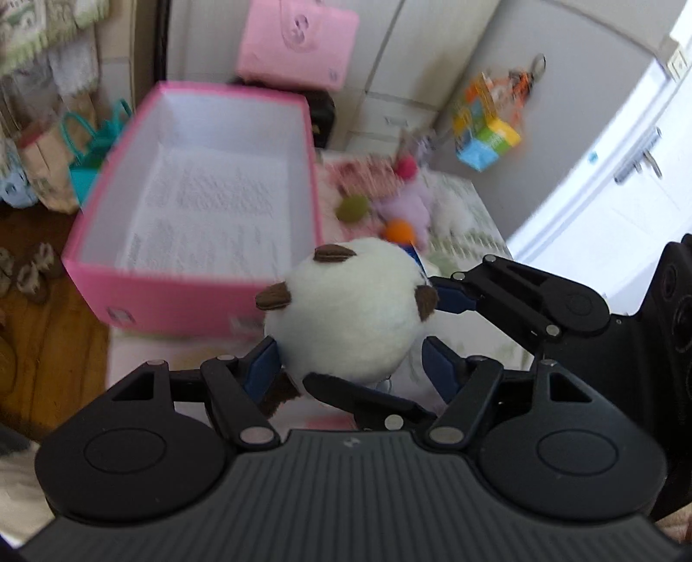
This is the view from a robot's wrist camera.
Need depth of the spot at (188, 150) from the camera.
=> 15.9 in
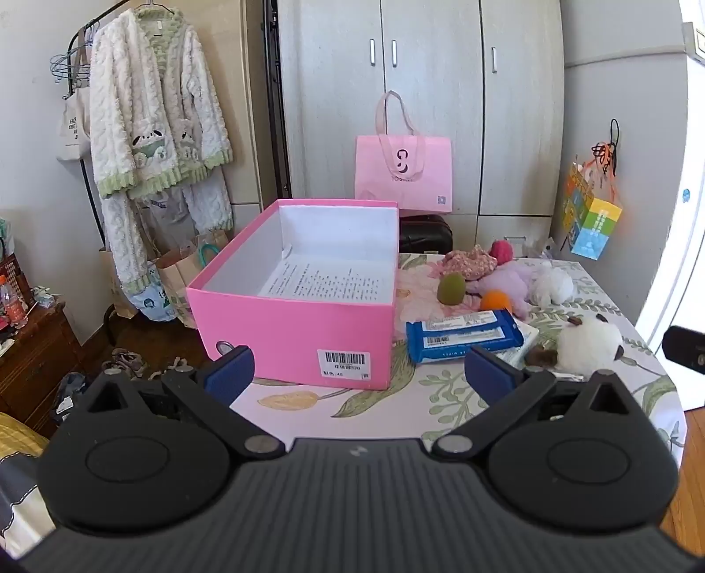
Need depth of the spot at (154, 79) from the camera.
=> 29.7 in
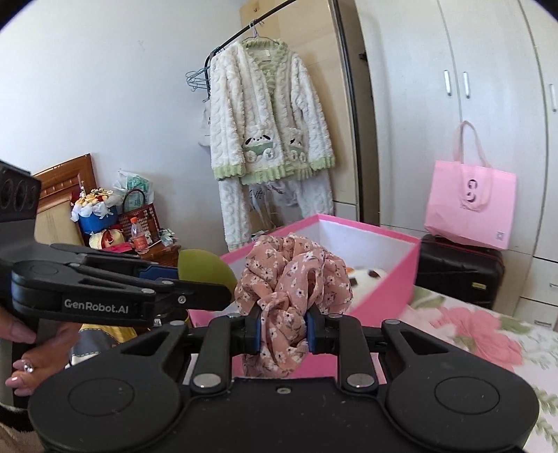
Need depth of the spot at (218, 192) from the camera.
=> 63.3 in
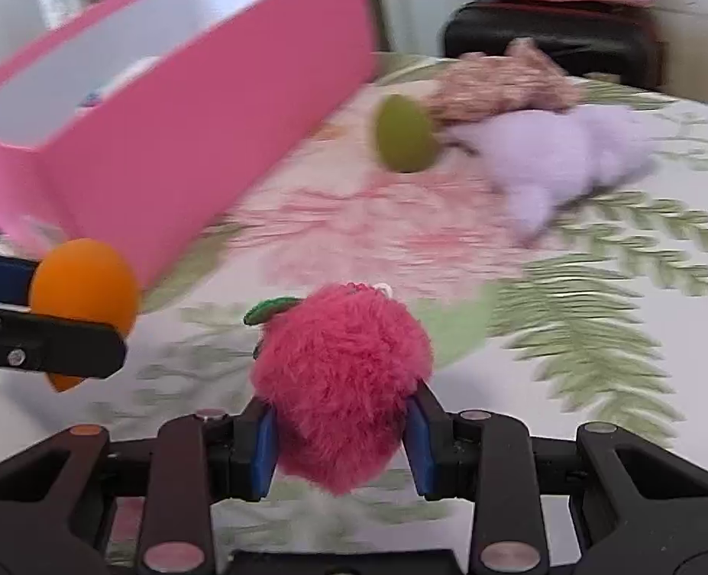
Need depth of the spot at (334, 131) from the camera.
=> 15.5 in
